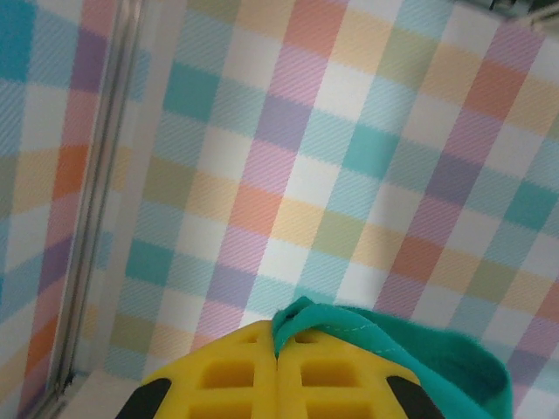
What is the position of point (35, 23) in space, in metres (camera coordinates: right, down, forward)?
(-0.272, -0.213, 0.386)

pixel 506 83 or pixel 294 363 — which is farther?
pixel 506 83

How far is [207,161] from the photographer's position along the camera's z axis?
64.8 cm

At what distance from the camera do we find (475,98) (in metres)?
0.624

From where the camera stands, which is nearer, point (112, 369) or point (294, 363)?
point (294, 363)

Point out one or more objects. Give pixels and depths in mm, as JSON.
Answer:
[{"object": "teal hem", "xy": [349, 326], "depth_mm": 83}]

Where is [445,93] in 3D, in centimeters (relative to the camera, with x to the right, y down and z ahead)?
(31.3, -21.3, 62.1)

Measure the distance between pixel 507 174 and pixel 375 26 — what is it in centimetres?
38.1

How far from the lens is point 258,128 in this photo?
63.3 cm

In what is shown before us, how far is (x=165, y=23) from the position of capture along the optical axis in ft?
1.916

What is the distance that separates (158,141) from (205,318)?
0.379 m

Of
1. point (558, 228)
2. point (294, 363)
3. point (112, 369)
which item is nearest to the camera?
point (294, 363)

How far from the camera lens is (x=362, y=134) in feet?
2.096

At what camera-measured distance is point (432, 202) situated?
0.675 m

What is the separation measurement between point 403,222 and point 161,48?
0.558 m

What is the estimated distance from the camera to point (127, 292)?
71.8cm

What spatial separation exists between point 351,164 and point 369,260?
20.4 centimetres

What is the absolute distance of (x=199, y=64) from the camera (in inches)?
23.72
